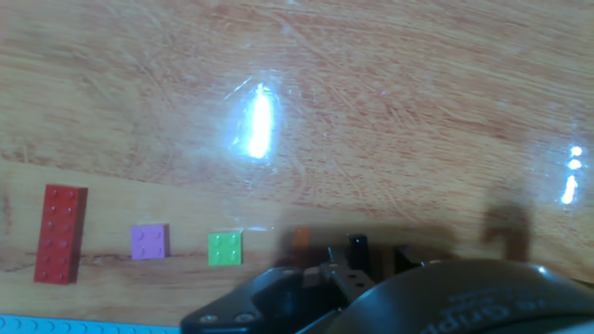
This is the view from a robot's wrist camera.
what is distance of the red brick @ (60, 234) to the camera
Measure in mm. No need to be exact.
207 millimeters
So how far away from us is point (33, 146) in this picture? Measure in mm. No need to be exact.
216 millimeters
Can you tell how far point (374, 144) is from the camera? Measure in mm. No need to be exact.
227 millimeters
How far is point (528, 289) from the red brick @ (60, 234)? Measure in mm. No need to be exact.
204 millimeters
